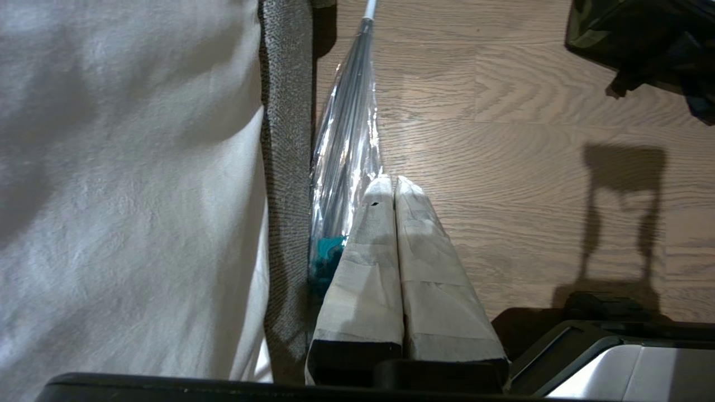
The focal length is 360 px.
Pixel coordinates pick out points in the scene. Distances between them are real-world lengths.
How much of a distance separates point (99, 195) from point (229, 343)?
112 mm

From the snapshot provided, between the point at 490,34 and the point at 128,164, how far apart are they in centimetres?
62.7

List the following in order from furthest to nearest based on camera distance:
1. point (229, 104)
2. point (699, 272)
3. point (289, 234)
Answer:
point (699, 272) > point (289, 234) > point (229, 104)

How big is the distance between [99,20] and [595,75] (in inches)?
27.41

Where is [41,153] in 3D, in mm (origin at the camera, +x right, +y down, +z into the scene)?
(-85, -15, 96)

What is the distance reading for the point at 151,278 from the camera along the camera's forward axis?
13.1 cm

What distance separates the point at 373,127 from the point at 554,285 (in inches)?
15.59

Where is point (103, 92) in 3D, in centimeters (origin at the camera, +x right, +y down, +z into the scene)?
(-8.2, -3.7, 11.5)

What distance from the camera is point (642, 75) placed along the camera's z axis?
0.564 meters

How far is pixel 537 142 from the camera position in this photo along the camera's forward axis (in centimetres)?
59.6

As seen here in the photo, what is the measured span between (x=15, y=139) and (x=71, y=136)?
0.63 inches

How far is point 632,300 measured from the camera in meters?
0.488

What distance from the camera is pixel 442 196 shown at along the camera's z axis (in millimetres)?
601

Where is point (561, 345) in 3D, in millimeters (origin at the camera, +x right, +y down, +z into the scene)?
(217, 146, 380)

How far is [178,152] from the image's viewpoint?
0.524 ft

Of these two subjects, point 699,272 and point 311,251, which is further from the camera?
point 699,272

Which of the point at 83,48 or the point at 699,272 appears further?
the point at 699,272

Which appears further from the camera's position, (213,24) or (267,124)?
(267,124)

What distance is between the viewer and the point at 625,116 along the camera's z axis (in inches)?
23.24

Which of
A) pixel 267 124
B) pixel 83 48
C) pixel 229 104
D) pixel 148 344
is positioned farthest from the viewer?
pixel 267 124

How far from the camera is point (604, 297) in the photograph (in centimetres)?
51.2

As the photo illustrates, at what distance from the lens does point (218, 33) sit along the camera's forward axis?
18.8 centimetres

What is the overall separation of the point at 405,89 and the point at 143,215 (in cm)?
53.8
